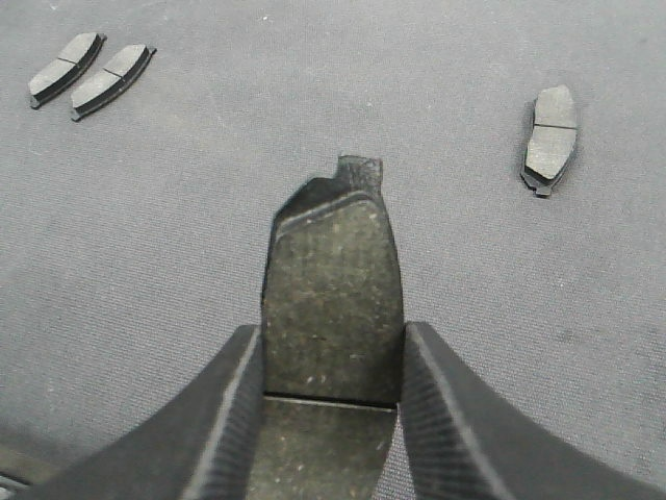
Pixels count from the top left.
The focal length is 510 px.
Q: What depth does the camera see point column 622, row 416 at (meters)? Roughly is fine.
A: 0.32 meters
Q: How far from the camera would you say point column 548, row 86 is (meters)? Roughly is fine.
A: 0.46 meters
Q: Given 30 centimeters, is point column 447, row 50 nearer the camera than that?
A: no
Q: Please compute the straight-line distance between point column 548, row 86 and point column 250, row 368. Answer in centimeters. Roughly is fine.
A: 45 centimeters
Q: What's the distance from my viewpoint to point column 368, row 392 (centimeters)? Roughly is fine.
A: 12 centimeters
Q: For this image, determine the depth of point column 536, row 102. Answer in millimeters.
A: 435 millimeters
